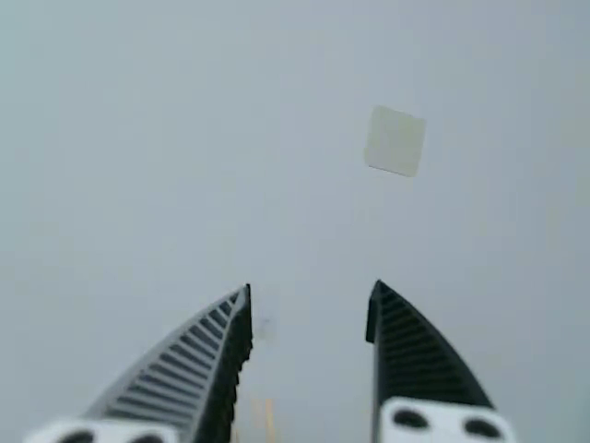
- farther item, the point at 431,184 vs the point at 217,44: The point at 431,184.
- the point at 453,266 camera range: 0.414 m.
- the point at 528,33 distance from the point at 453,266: 0.227 m.
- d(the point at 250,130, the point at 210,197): 0.066 m.
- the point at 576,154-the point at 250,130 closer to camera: The point at 250,130.
